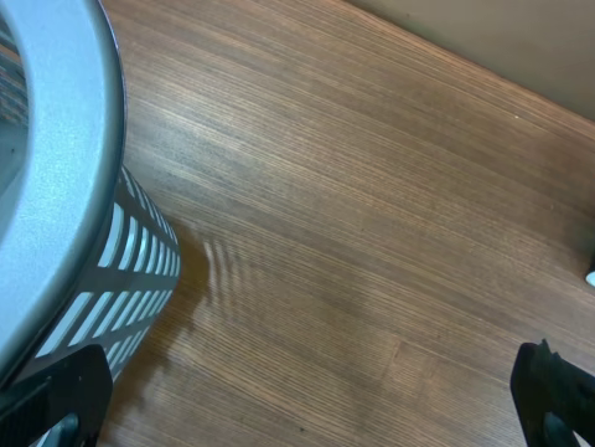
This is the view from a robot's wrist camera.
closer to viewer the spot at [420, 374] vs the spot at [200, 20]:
the spot at [420, 374]
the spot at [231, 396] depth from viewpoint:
34.4 cm
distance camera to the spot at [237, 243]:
36.8 cm
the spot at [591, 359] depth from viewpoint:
35.3 cm
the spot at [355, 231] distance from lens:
37.2 cm
